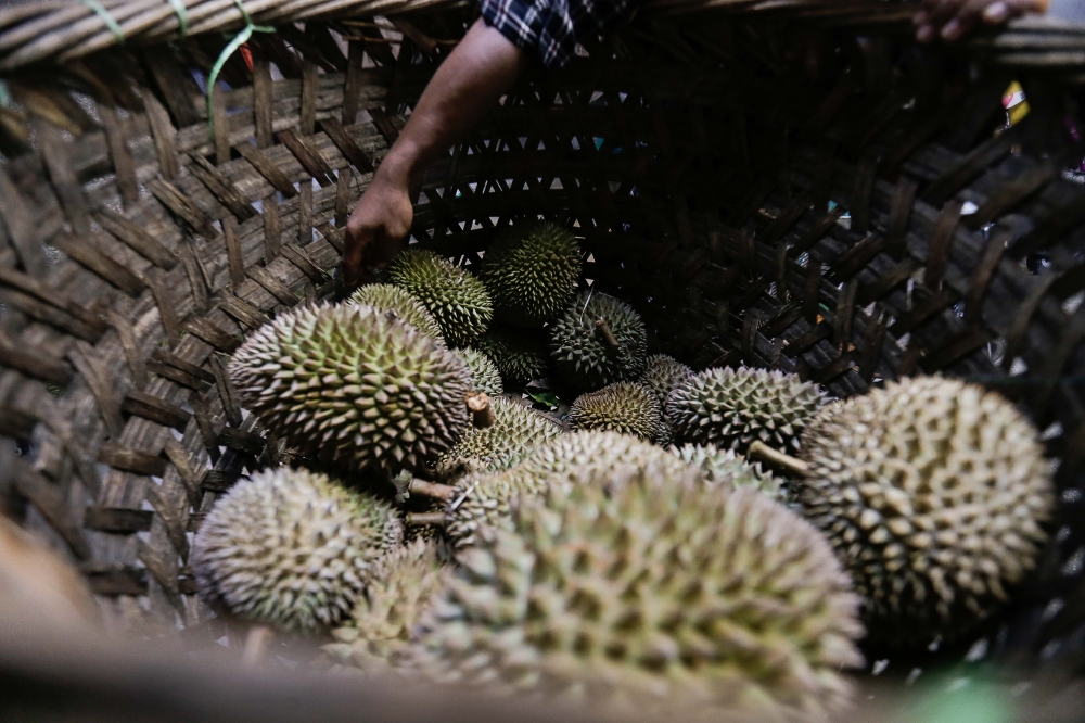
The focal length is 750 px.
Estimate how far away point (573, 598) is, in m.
0.375
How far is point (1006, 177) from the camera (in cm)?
53.2
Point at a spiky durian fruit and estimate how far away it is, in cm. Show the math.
Location: (649, 603)
Edge pixels: (444, 593), (854, 612)
Size in pixels = √((854 - 444)² + (612 - 593)²) = 410 px
Physical size ≈ 21.0 cm
Distance from the camera = focal length × physical size / size in pixels = 750 × 21.0 / 410 = 38.4 cm
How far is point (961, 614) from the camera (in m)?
0.470
